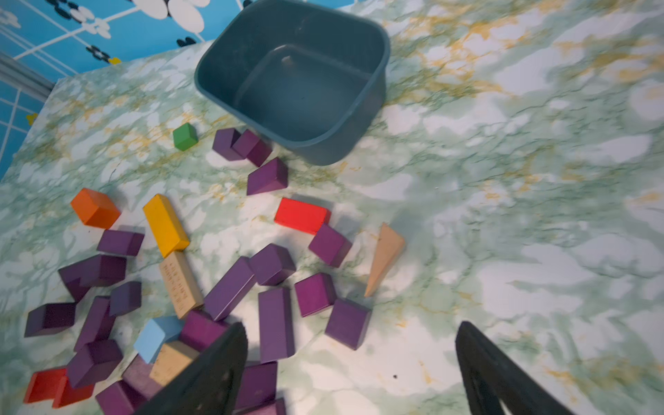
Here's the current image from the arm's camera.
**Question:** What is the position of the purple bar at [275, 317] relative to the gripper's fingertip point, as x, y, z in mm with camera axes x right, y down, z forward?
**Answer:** (-70, 56, 135)

